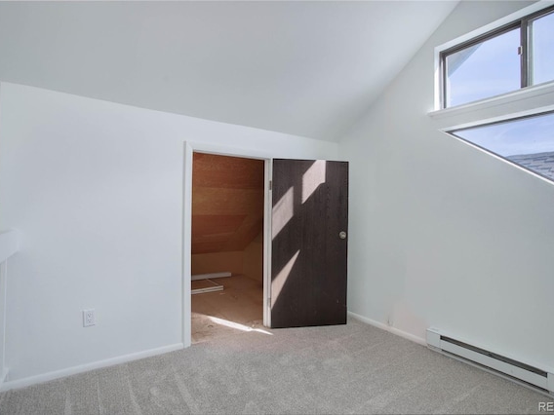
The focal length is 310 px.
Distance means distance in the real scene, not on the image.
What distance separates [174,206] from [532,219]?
269cm

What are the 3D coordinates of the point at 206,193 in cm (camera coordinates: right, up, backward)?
(-95, 19, -421)

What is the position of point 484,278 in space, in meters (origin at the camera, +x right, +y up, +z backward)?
(1.60, -0.54, -2.30)

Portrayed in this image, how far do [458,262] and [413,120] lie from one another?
1332mm

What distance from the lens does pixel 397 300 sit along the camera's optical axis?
9.57ft

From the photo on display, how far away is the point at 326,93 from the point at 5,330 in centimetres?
303

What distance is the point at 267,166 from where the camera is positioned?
318cm

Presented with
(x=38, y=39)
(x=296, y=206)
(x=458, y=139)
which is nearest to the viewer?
(x=38, y=39)

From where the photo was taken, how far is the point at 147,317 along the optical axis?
2515 mm

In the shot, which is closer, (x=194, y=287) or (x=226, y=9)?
(x=226, y=9)

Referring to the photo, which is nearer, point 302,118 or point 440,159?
point 440,159

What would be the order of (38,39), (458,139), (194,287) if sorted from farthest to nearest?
1. (194,287)
2. (458,139)
3. (38,39)

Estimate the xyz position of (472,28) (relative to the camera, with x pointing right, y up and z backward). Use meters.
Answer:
(1.58, 1.44, -2.41)

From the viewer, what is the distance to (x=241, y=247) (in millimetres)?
5697

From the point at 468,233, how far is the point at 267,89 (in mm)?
2061

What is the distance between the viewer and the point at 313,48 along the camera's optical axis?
8.07ft

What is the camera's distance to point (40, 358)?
2134 millimetres

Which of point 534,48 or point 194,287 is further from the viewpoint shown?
point 194,287

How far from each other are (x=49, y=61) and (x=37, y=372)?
6.68 feet

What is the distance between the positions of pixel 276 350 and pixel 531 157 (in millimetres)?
2434

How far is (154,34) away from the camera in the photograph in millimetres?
2053

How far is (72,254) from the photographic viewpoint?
2.24 m

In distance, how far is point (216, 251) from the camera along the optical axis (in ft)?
18.1
